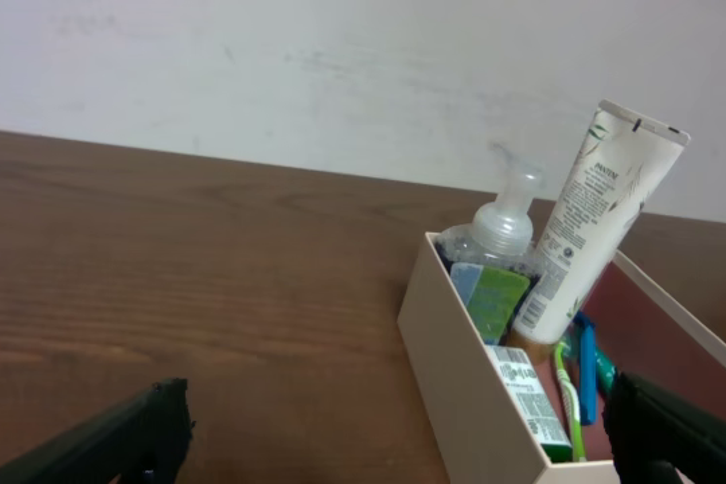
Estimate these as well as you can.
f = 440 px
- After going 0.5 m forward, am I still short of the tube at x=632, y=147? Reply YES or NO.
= NO
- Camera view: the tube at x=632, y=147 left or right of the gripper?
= right
